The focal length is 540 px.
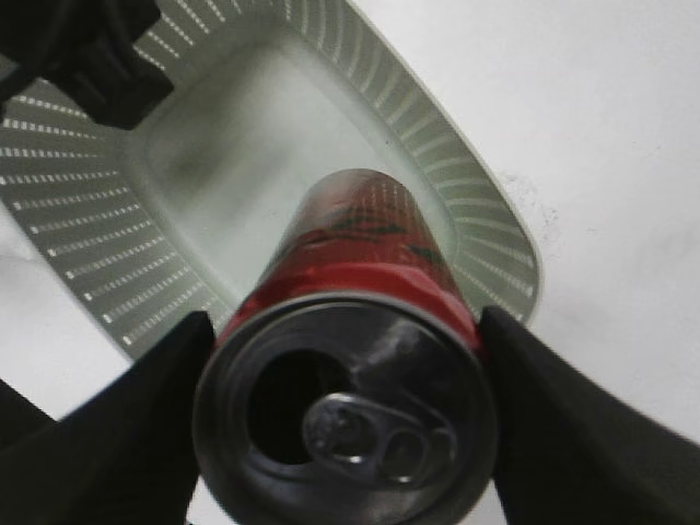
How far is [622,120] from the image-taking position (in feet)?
1.073

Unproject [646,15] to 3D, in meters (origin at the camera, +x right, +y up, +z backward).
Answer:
(0.176, 0.136, -0.323)

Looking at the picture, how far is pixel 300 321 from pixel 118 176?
0.243m

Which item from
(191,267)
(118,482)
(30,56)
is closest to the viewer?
(118,482)

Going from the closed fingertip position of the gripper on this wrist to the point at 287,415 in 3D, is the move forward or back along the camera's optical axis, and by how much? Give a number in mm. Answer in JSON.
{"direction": "back", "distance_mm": 23}

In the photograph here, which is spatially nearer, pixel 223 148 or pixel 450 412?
pixel 450 412

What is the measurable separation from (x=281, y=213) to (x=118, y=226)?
0.091 meters

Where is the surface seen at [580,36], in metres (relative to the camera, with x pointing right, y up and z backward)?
(0.136, 0.123, -0.324)

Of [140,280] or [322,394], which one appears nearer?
[322,394]

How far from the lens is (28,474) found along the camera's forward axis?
6.3cm

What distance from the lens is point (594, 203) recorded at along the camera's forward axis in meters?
0.330

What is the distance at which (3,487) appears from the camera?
6.0cm

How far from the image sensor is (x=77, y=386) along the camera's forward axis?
342 millimetres

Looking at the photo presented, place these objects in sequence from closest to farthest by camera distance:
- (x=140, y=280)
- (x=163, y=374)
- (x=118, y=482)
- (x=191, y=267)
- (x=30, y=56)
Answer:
(x=118, y=482)
(x=163, y=374)
(x=30, y=56)
(x=140, y=280)
(x=191, y=267)

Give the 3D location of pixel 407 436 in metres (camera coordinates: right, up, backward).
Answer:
(0.010, -0.034, -0.095)

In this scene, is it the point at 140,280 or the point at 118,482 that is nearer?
the point at 118,482

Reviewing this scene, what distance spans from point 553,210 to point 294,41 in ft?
0.613

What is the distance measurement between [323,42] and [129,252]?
0.507 ft

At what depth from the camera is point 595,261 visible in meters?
0.333

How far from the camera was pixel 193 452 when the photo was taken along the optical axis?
99mm

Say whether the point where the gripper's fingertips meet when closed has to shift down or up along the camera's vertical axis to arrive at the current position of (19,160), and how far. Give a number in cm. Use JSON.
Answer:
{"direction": "up", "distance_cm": 6.1}

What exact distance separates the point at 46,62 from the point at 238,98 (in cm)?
17.5

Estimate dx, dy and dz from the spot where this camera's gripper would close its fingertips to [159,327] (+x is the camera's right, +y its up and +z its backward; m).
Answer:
(-0.088, -0.014, -0.128)

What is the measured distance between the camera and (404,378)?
0.306 feet

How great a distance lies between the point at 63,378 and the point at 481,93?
315 mm

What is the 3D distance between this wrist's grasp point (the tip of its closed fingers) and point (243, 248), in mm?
220

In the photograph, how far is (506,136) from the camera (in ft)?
1.076
